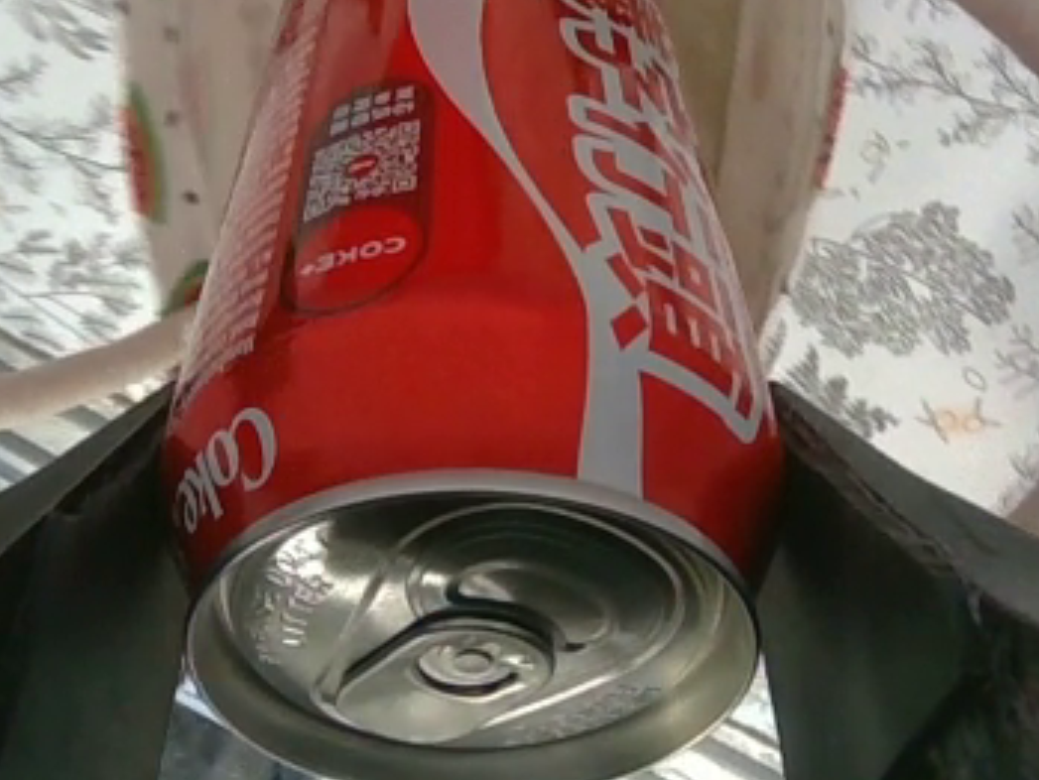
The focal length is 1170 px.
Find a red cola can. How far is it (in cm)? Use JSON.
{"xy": [474, 459], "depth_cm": 9.4}
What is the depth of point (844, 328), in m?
0.384
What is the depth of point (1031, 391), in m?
0.378
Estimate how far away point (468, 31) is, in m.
0.133
